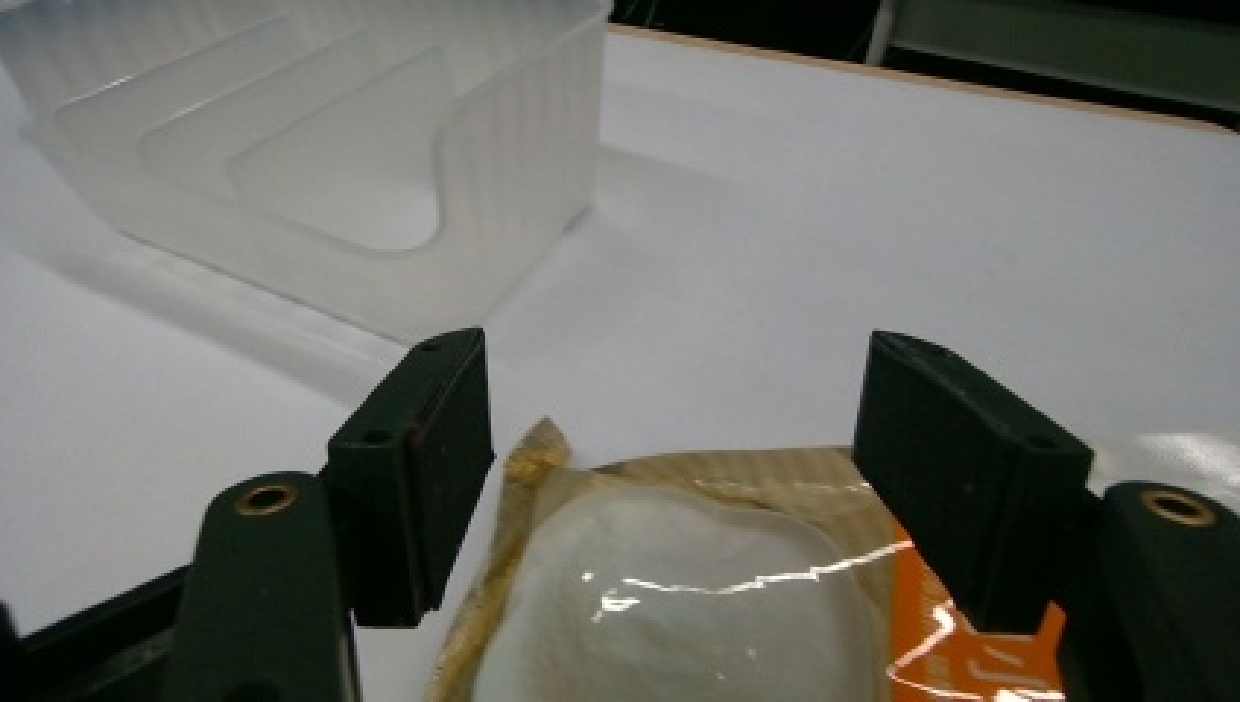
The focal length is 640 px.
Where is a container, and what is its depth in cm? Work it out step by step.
Pixel: (337, 144)
Endpoints: (59, 171), (592, 171)
Size in pixels = 592 − 59 = 533 px
True size ≈ 22.6 cm
Depth = focal length × true size ÷ size in pixels = 640 × 22.6 ÷ 533 = 27.1 cm
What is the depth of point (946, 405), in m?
0.081
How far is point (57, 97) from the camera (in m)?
0.278
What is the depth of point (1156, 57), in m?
1.344
